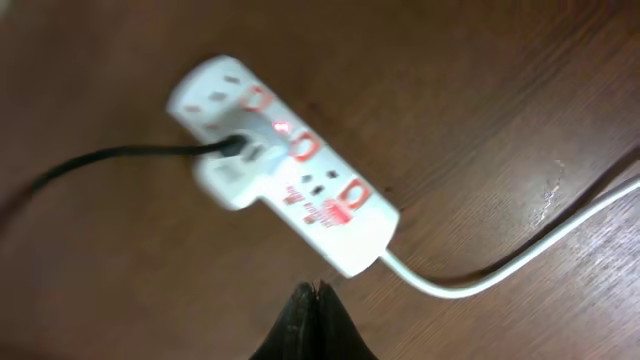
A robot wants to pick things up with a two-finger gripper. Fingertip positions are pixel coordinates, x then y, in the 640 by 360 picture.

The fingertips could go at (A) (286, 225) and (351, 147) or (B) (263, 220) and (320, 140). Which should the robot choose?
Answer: A

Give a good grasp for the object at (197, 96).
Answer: [[283, 223], [353, 149]]

